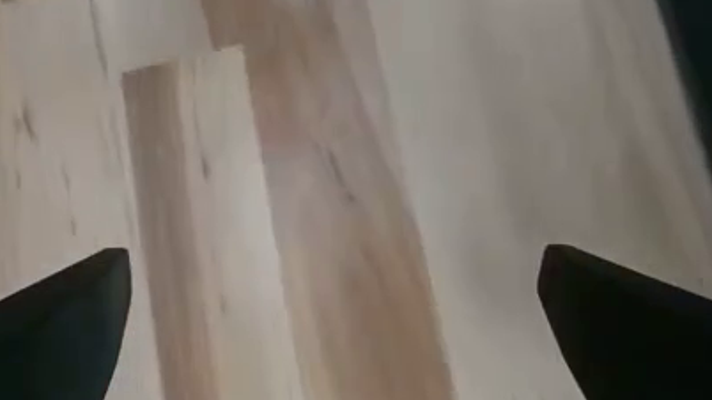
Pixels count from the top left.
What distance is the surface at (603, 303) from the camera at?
Estimated at 95 mm.
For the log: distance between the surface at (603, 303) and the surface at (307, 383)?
They're about 101 mm apart.
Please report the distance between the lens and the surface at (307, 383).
The depth is 172 mm.
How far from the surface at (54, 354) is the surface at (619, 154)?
~158 mm
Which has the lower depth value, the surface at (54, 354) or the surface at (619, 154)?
The surface at (54, 354) is nearer.
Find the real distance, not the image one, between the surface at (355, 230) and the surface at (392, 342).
Approximately 34 mm.
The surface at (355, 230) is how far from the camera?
It's 177 mm away.
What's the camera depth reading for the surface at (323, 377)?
About 172 mm from the camera.
